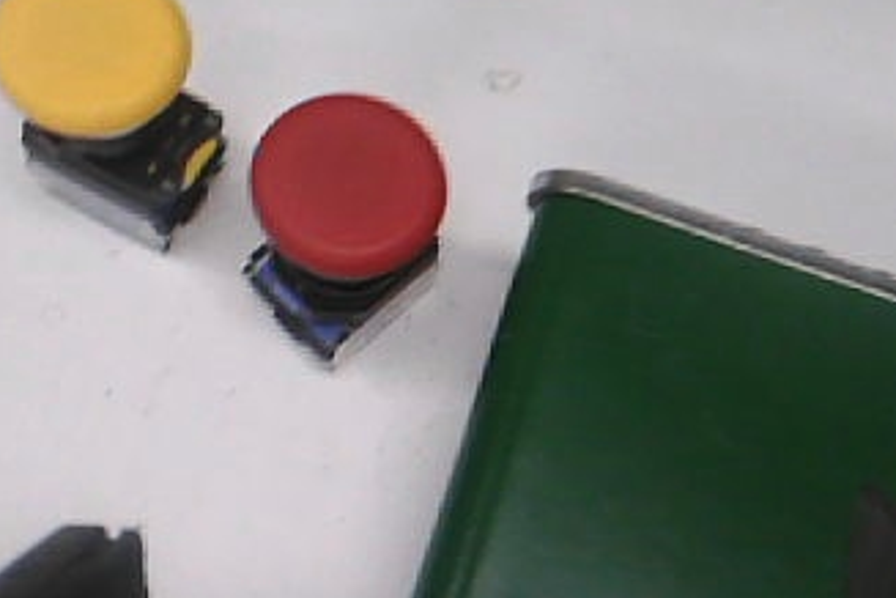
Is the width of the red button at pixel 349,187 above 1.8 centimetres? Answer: yes
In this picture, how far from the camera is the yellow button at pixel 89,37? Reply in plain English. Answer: Roughly 26.3 centimetres from the viewpoint.
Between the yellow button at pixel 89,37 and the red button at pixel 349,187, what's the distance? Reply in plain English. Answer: It comes to 5.9 centimetres.
